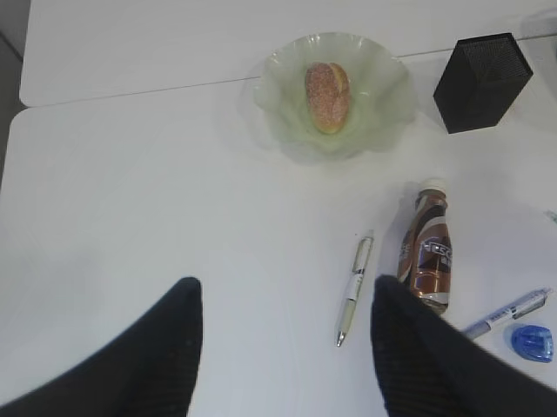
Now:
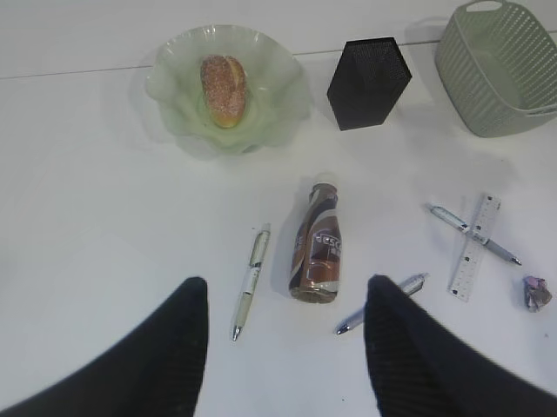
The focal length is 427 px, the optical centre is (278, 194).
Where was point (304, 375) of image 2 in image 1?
hidden
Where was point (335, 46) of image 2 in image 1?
[442, 45]
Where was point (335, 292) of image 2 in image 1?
[446, 304]
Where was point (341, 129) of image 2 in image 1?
[449, 131]
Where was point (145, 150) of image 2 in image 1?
[252, 157]
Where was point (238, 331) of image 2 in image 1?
[342, 337]
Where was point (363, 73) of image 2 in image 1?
[476, 73]
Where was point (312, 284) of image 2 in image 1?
[421, 294]
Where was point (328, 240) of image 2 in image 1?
[438, 248]
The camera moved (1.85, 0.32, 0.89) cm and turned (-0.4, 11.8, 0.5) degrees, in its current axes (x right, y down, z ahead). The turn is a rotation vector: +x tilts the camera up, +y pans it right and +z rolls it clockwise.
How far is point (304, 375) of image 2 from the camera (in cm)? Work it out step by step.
In image 1: hidden, so can't triangulate
Depth by eye ≈ 48.7 cm
